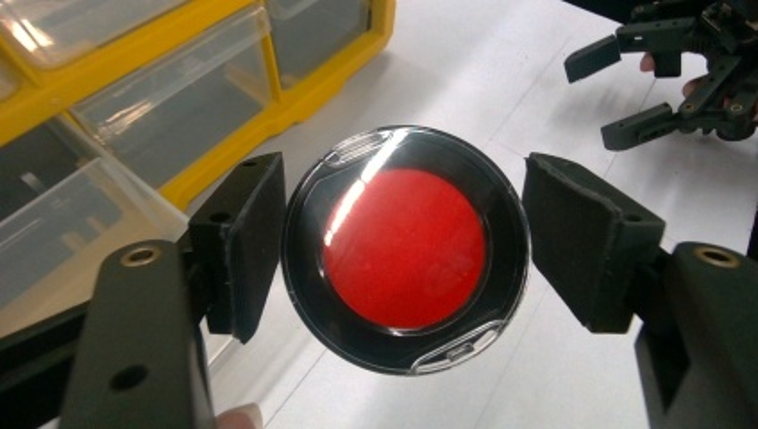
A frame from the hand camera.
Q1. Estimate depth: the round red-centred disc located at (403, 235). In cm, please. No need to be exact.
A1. 9

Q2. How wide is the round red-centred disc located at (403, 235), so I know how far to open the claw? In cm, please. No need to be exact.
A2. 4

